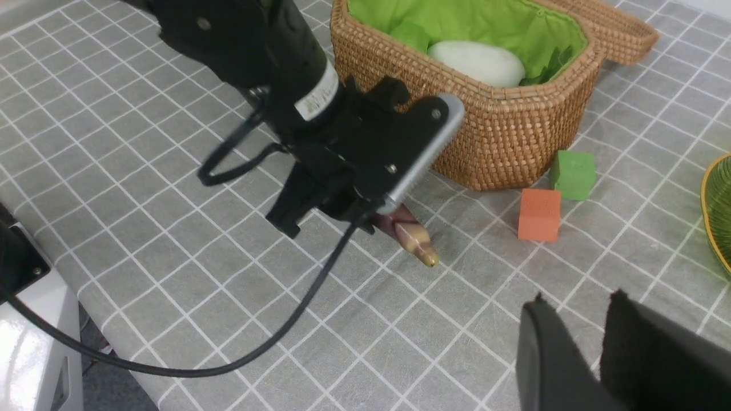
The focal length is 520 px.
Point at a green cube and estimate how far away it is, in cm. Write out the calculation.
Position in the image: (573, 174)
Opposite edges: (547, 172), (597, 179)
Apparent size = sqrt((597 - 547)**2 + (179 - 172)**2) = 50 px
True size ~ 4.9 cm
Distance from the camera = focal length * true size / apparent size = 520 * 4.9 / 50 = 51.0 cm
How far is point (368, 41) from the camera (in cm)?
50.4
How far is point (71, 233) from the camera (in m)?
0.534
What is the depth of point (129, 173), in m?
0.583
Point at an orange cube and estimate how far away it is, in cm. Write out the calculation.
Position in the image: (539, 213)
Opposite edges: (537, 240), (542, 189)
Apparent size = sqrt((542 - 537)**2 + (240 - 189)**2) = 51 px
True size ~ 4.9 cm
Distance from the camera = focal length * true size / apparent size = 520 * 4.9 / 51 = 50.0 cm
